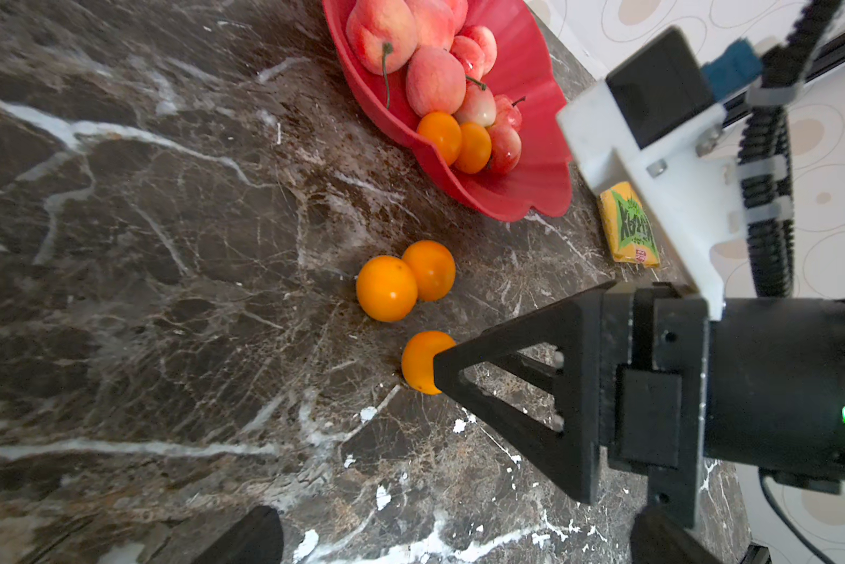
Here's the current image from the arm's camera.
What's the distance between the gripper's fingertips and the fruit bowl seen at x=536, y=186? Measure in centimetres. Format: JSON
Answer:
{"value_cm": 26.9}
